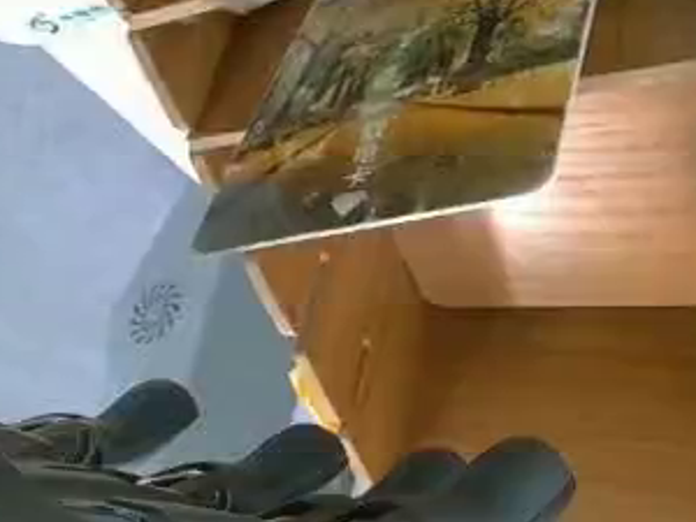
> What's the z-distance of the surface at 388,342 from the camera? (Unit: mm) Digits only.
249
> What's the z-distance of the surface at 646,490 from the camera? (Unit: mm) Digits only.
215
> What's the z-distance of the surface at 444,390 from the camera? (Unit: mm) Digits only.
253
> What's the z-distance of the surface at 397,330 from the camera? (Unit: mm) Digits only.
253
